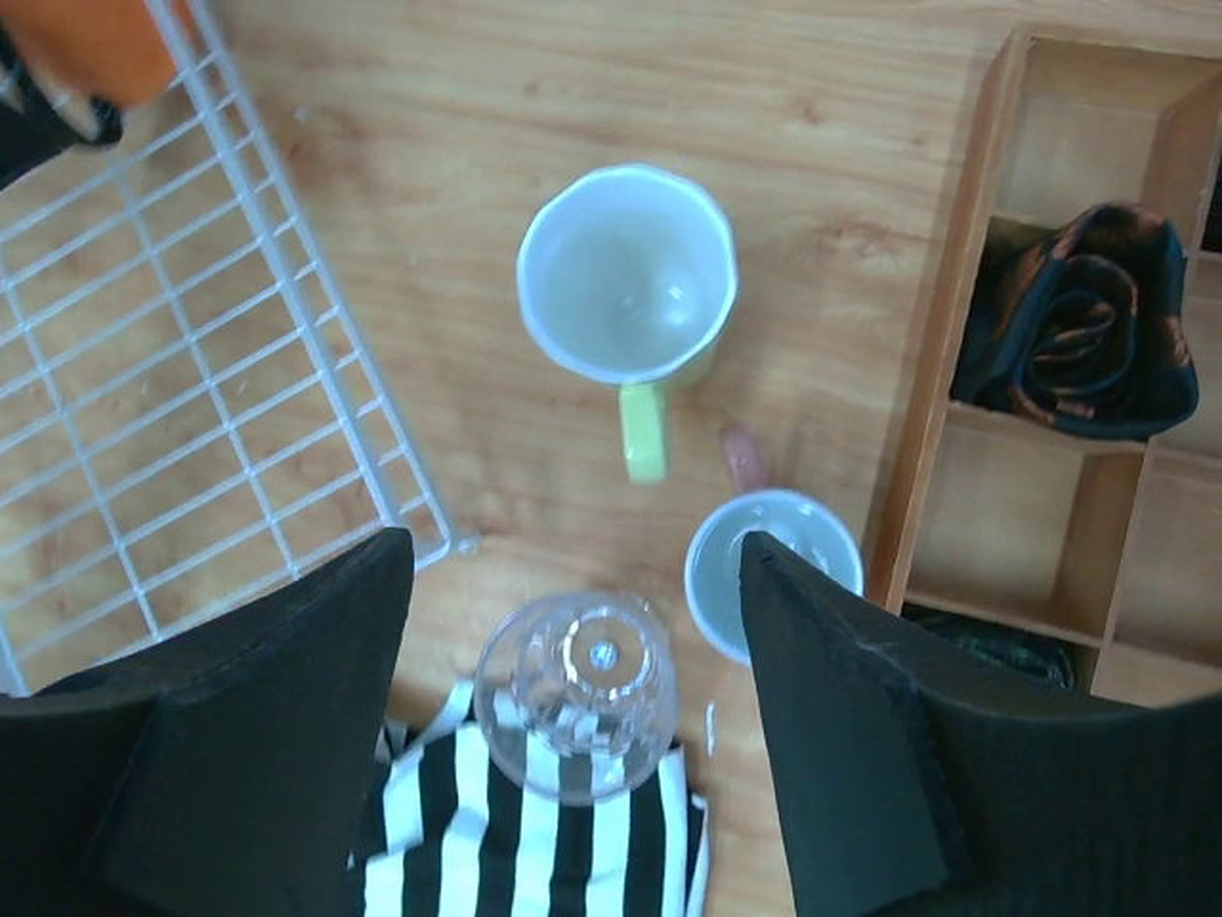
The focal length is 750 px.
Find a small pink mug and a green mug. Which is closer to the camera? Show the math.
Small pink mug: at (720, 572), depth: about 29.9 cm
Green mug: at (627, 279), depth: about 36.7 cm
Compare the depths: 29.9 < 36.7
Closer to the camera: small pink mug
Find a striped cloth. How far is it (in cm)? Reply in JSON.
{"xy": [516, 841], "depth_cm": 37.4}
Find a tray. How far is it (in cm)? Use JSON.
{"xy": [955, 323], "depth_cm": 32.1}
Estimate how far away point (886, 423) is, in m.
0.370
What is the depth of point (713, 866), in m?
0.372
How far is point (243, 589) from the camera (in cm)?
42.1
